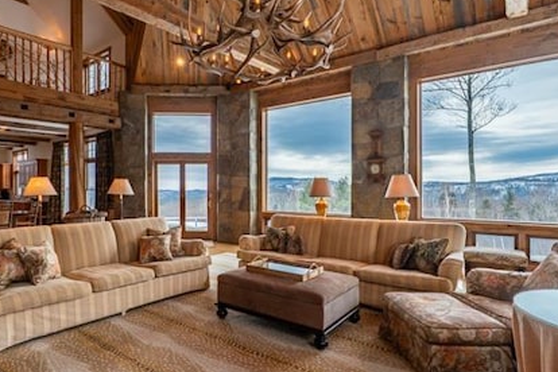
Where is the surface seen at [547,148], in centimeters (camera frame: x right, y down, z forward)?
(358, -49, 555)

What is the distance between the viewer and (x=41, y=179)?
5057 millimetres

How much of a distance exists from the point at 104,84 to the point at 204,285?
621 centimetres

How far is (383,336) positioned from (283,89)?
5748 mm

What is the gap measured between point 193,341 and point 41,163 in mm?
10333

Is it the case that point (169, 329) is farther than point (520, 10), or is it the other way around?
point (520, 10)

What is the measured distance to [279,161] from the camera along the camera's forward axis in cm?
808

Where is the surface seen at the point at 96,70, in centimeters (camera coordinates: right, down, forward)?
(-437, -274, 817)

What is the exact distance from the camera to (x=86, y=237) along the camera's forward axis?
12.5 ft

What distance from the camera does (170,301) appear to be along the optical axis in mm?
3985

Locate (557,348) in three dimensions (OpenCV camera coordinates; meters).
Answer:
(1.32, 0.79, 1.96)

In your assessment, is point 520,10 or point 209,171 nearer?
point 520,10

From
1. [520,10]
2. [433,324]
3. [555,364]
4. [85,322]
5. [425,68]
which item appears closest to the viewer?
[555,364]

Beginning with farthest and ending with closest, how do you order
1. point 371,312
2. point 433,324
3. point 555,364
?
point 371,312 > point 433,324 > point 555,364

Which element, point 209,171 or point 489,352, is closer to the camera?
point 489,352

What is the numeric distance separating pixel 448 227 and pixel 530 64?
3018mm

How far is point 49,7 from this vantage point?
880cm

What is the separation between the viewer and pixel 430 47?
615 centimetres

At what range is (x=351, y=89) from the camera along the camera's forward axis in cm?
692

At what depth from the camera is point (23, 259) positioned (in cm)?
301

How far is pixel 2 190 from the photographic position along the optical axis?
35.5ft

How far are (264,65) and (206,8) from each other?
59.5 inches

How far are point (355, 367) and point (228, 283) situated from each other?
4.30ft
